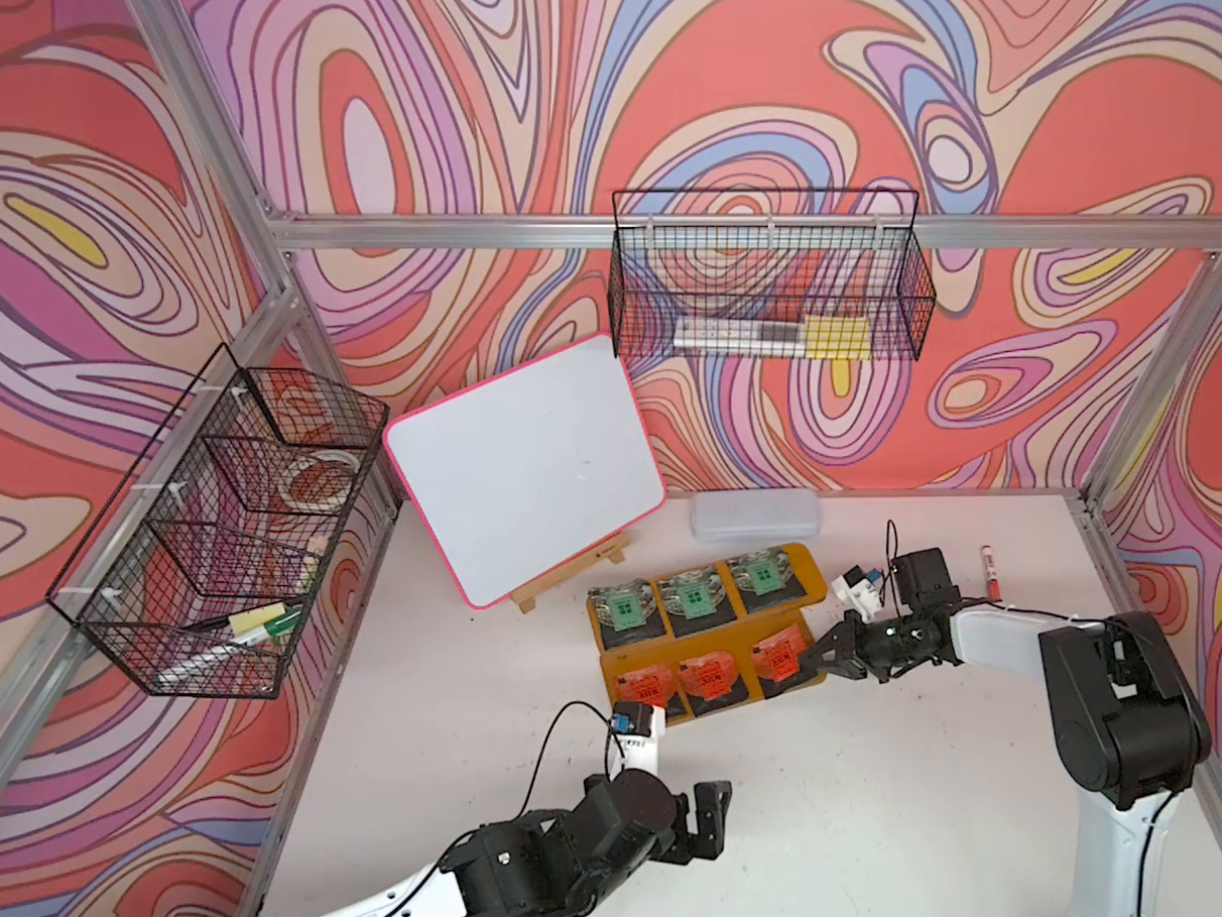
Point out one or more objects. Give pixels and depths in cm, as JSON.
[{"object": "yellow sticky notes block", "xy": [822, 333], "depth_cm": 93.0}, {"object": "tape roll in basket", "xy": [327, 479], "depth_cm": 88.6}, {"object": "white plastic pencil case", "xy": [732, 514], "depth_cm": 120.7}, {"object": "pink framed whiteboard", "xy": [492, 466], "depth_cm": 91.4}, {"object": "wooden whiteboard easel stand", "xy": [525, 599], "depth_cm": 104.2}]
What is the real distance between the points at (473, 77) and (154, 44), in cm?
30.4
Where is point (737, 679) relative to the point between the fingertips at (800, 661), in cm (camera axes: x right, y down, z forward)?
-8.2, 2.6, 1.6
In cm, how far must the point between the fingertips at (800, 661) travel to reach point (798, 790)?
16.5
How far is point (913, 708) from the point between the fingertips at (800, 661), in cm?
16.6
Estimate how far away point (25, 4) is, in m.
0.607
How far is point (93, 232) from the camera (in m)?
0.671
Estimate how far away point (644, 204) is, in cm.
91.5
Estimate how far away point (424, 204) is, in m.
0.901
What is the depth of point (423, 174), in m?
0.875
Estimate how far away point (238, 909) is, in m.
0.870
